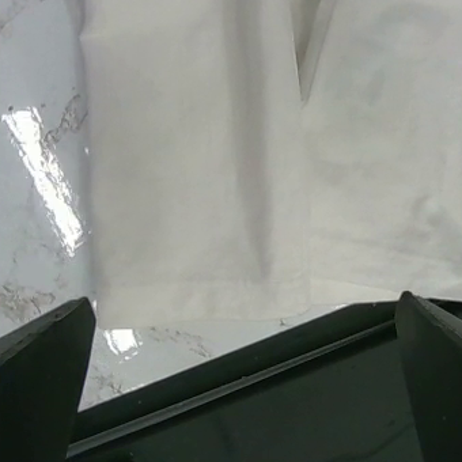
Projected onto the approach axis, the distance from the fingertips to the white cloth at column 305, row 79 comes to 0.167 m.
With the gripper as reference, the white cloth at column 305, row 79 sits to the right.
